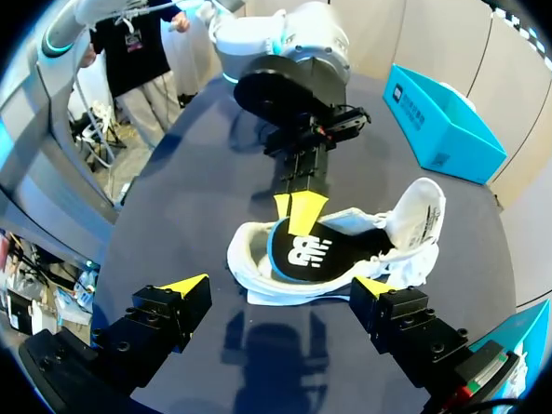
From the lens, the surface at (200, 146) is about 40 cm away.
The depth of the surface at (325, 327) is 21 cm.
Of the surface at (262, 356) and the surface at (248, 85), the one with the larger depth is the surface at (262, 356).
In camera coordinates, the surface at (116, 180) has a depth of 140 cm.
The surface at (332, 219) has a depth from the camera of 18 cm.
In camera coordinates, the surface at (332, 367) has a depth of 18 cm.
